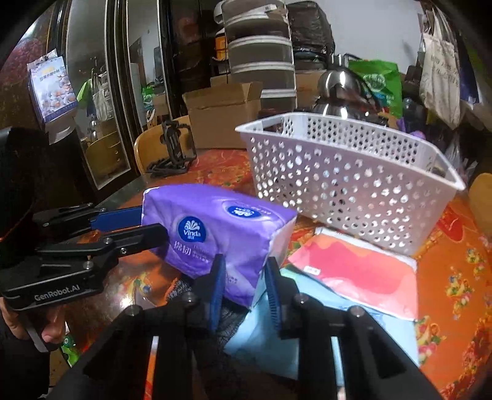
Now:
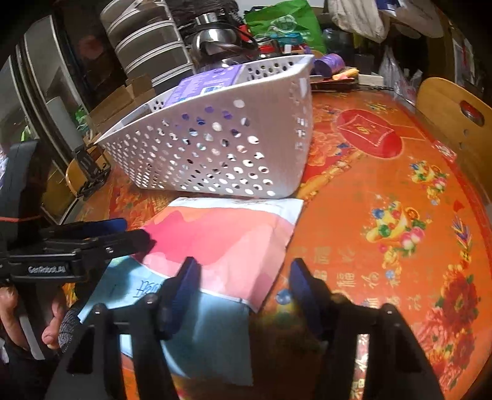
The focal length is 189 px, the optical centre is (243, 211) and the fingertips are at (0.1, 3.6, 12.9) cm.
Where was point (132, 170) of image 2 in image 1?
[266, 178]
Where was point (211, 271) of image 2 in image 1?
[392, 300]
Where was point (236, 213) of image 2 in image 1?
[389, 259]
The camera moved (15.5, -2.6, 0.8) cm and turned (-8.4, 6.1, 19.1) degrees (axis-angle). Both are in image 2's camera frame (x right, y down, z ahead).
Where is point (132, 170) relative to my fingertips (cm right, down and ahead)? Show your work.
In image 1: (266, 178)
Lens distortion: too large to triangulate
Estimated depth ≈ 23.6 cm
Right of the camera ≈ -16.1 cm
Down from the camera ≈ -5.9 cm
Offset = (right, down, depth) - fingertips = (-16.1, -5.9, 23.6) - (0.1, 3.6, 12.9) = (-16.2, -9.5, 10.7) cm
Would the fingertips close on that exact spot? no
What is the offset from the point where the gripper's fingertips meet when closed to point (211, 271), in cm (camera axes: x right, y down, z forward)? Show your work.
In image 1: (392, 300)
Lens distortion: too large to triangulate
Estimated depth ≈ 12.1 cm
Right of the camera ≈ -2.1 cm
Down from the camera ≈ 4.0 cm
Offset = (right, down, depth) - fingertips = (-2.1, 4.0, 12.1) - (0.1, 3.6, 12.9) = (-2.2, 0.4, -0.8) cm
Would the fingertips close on that exact spot? maybe
